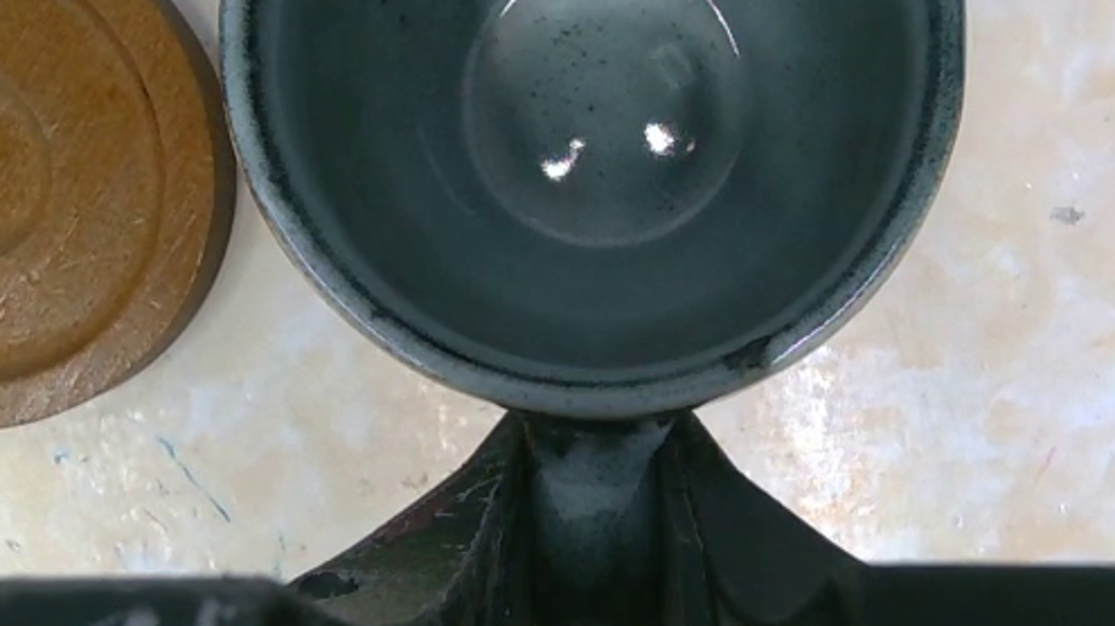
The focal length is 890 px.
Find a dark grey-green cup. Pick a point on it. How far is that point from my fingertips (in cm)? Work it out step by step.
Where the fingertips would meet: at (606, 409), depth ~ 14.9 cm
Dark grey-green cup: at (595, 16), depth ~ 12.5 cm
Forward = object depth - fingertip depth = 12.5 - 14.9 = -2.4 cm
Right of the fingertips ~ -0.1 cm
Down from the fingertips ~ -5.9 cm
Total distance = sqrt(forward**2 + right**2 + down**2) = sqrt((-2.4)**2 + (-0.1)**2 + (-5.9)**2) = 6.4 cm
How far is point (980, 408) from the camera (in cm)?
19.8
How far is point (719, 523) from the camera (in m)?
0.088
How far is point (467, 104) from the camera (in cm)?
12.4
